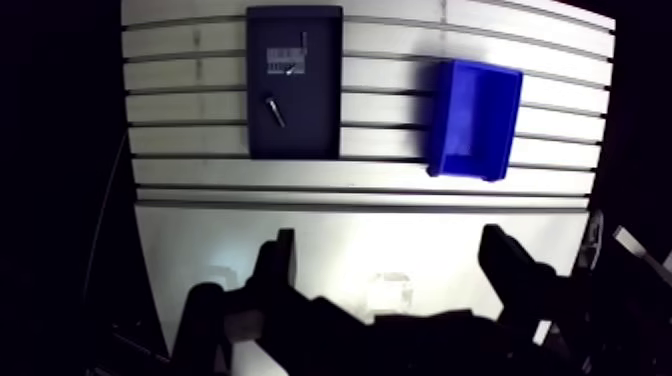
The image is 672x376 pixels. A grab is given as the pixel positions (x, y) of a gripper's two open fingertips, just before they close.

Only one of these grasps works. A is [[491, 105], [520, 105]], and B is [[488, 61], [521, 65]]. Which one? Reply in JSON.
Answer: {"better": "A", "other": "finger_hits_object"}

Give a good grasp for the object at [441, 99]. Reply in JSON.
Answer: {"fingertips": [[426, 107], [458, 106]]}

